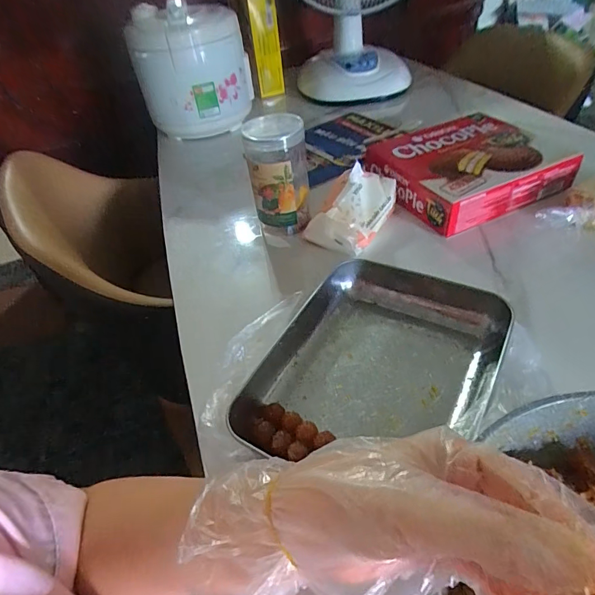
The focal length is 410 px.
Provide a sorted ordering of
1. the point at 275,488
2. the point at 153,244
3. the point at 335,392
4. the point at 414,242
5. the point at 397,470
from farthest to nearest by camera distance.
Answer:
1. the point at 153,244
2. the point at 414,242
3. the point at 335,392
4. the point at 275,488
5. the point at 397,470

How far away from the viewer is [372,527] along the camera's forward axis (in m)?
0.173

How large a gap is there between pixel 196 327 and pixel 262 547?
0.463 meters

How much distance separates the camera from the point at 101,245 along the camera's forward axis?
1049mm

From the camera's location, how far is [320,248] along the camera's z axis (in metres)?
0.594

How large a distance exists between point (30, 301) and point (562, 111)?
198.6 centimetres

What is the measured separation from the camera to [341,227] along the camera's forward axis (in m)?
0.542

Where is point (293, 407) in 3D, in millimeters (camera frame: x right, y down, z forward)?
(-4, 108, 399)

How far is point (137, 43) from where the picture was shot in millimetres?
800

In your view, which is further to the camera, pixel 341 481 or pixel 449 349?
pixel 449 349

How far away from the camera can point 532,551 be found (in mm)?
148

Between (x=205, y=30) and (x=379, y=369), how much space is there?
2.325ft

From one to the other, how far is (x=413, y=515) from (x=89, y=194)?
3.321 ft

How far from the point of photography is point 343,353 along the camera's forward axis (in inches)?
17.21

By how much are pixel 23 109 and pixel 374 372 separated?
4.086 feet

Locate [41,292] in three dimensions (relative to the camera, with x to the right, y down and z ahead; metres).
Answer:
(-1.075, -0.022, 1.703)

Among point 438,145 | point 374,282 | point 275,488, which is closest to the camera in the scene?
point 275,488

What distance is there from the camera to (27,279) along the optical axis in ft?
5.659

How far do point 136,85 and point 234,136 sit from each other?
0.327 m

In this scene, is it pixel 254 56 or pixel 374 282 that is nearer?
pixel 374 282

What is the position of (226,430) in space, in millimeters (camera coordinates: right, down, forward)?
(-60, 111, 338)

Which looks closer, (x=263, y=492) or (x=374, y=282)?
(x=263, y=492)

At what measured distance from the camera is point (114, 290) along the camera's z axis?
0.580 metres
